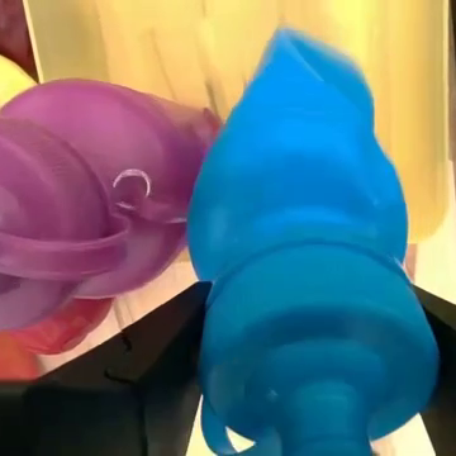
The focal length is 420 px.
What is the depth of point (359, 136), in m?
0.10
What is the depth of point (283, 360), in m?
0.07
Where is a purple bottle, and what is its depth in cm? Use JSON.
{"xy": [23, 208], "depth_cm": 8.4}
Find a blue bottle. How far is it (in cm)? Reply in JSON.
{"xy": [318, 371], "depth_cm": 6.9}
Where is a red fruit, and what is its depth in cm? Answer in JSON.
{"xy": [53, 336], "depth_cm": 23.0}
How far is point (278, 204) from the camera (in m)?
0.10
